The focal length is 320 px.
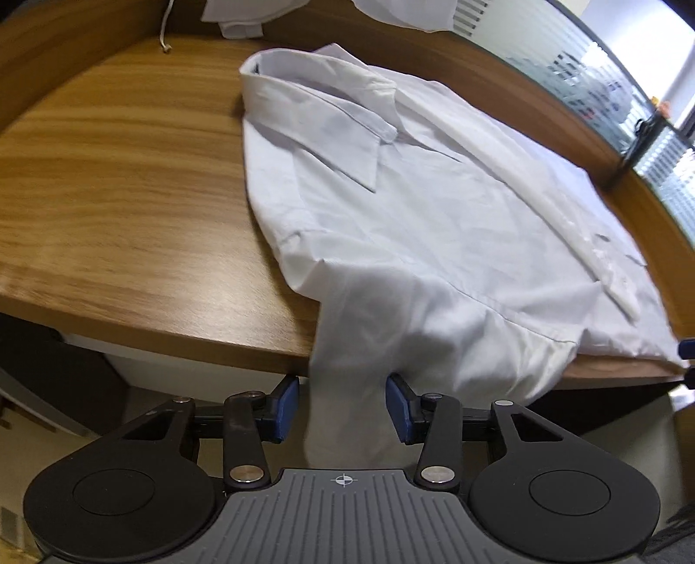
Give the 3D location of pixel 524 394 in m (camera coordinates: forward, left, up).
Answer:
(0.163, -0.104, -0.057)

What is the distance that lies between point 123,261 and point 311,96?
0.175 metres

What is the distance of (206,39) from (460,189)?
482 mm

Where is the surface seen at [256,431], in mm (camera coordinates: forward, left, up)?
(77, 23, -35)

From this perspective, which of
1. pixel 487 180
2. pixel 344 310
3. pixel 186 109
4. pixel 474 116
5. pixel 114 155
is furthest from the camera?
pixel 474 116

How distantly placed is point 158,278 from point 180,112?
0.176 meters

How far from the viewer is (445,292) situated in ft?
0.490

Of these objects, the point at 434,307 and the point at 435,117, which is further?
the point at 435,117

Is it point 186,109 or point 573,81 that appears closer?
point 186,109

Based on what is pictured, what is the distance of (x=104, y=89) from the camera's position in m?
0.209

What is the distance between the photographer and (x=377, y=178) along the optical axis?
22.4cm

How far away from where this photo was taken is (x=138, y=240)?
13.5 centimetres

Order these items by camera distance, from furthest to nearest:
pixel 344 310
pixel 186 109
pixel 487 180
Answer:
pixel 487 180 → pixel 186 109 → pixel 344 310

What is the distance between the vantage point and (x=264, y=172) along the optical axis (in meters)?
0.186

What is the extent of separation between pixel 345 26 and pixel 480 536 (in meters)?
0.656

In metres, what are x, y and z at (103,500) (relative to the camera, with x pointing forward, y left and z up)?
(0.041, 0.048, -0.040)

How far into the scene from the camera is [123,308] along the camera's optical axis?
0.376 feet

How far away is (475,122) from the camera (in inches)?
15.34

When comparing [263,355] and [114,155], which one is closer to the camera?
[263,355]

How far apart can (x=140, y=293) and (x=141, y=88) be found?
0.254 metres

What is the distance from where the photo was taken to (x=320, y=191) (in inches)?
7.58

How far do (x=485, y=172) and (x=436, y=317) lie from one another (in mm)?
248

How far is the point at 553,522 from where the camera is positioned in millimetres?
40
